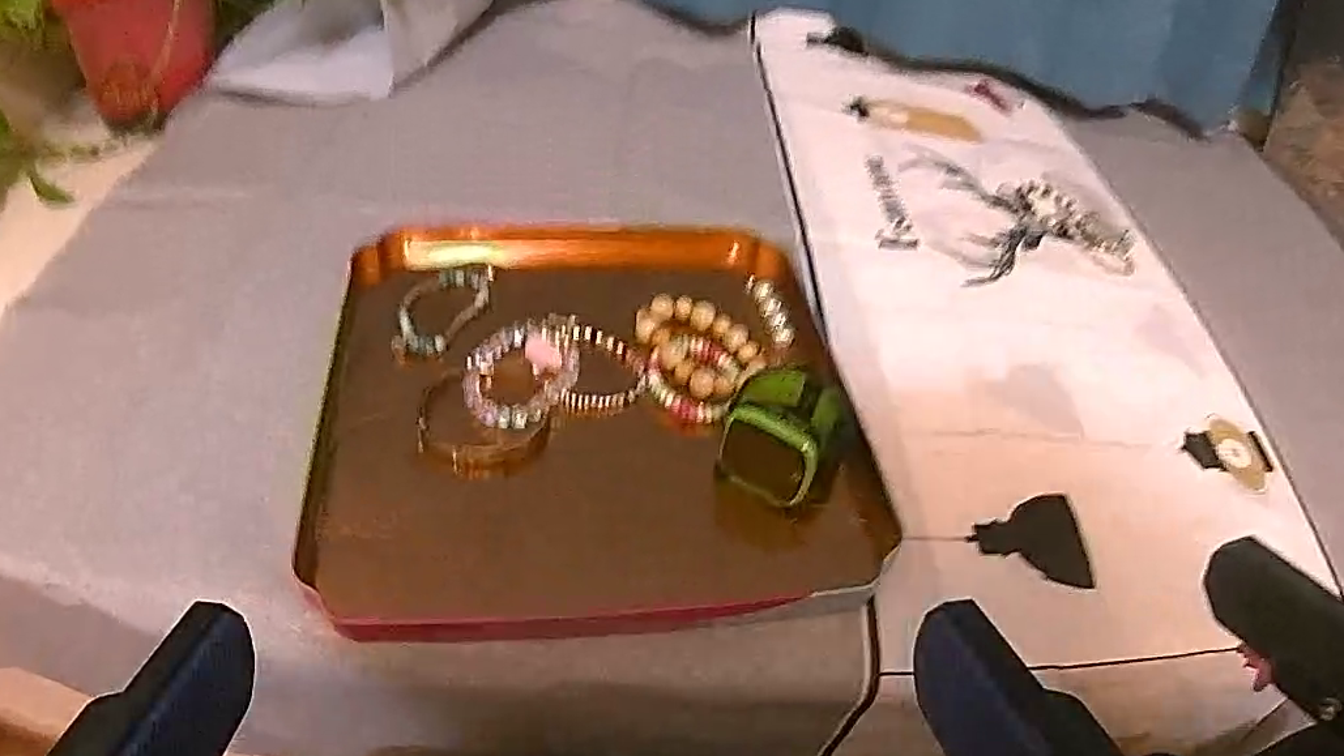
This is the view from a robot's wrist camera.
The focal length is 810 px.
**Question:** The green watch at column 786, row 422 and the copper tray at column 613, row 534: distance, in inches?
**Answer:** ~3.4 inches.

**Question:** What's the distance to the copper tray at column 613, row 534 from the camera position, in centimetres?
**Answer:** ~33.6 centimetres.

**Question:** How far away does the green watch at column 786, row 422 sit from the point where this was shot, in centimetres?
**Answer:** ~32.6 centimetres.

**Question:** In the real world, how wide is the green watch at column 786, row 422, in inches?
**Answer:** ~2.0 inches.

